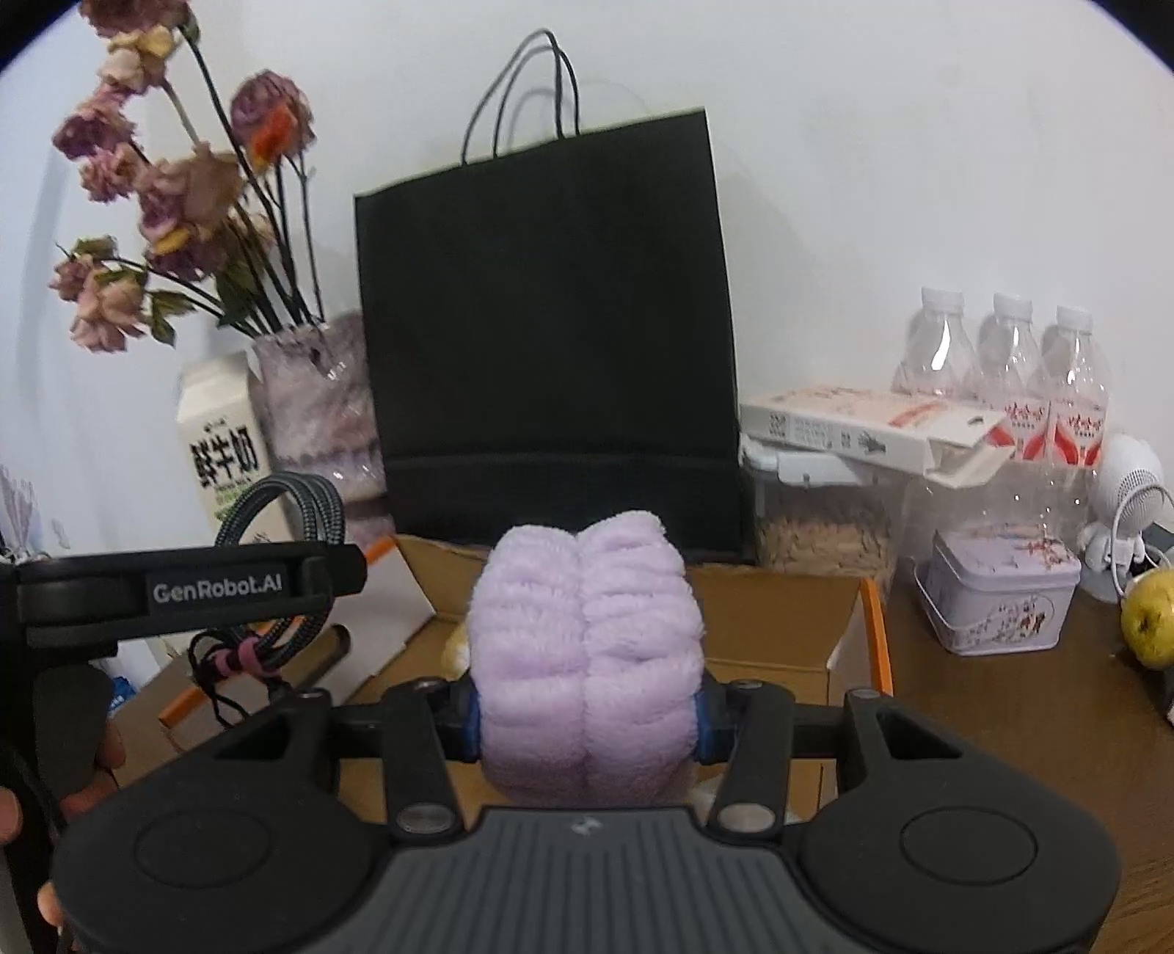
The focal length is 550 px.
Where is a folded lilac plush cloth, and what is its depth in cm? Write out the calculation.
Position in the image: (588, 646)
Edges: (471, 674), (703, 651)
Size in pixels = √((703 − 471)² + (674 − 651)²) = 233 px
Actual size ≈ 4.6 cm
Distance from the camera = focal length × actual size / size in pixels = 550 × 4.6 / 233 = 10.9 cm
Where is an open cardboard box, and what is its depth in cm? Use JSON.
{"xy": [771, 624], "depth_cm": 30.3}
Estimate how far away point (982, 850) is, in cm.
4.1
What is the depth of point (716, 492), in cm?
31.5
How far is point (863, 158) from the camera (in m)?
0.29
